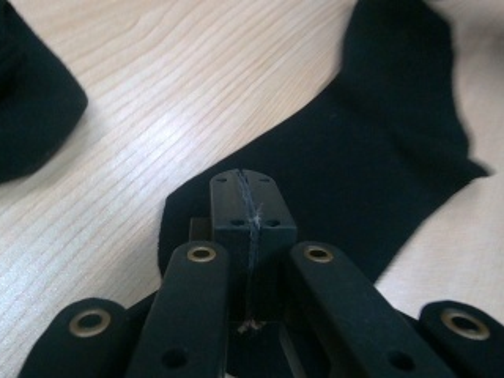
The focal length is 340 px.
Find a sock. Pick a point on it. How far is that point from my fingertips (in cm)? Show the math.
Where the fingertips would meet: at (237, 211), depth: about 11.4 cm
Sock: at (363, 174), depth: about 16.5 cm
Forward = object depth - fingertip depth = 16.5 - 11.4 = 5.1 cm
Right of the fingertips: about 6.6 cm
Down from the fingertips: about -1.5 cm
Total distance = sqrt(forward^2 + right^2 + down^2) = sqrt(5.1^2 + 6.6^2 + (-1.5)^2) = 8.5 cm
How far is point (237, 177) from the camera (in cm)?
11.2
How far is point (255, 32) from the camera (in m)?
0.209
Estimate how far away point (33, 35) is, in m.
0.173
